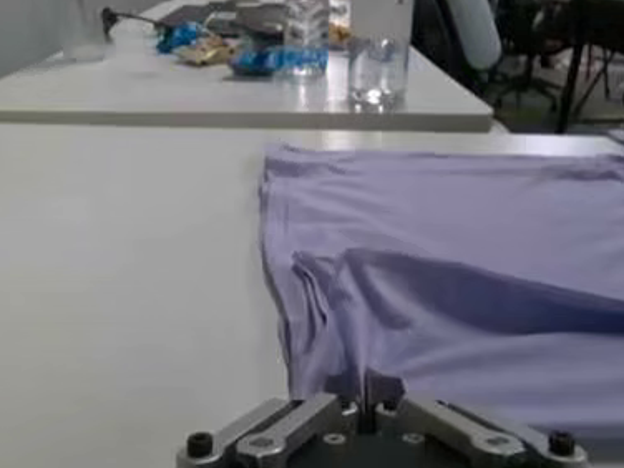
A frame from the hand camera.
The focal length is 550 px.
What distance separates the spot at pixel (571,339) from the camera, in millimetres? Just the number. 251
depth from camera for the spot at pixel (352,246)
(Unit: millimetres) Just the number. 321
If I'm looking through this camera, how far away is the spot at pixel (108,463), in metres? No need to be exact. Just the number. 0.19
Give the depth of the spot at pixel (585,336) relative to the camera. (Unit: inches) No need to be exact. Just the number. 10
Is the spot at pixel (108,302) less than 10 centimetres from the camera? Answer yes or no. no
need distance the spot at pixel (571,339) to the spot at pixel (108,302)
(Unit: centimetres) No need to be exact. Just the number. 22
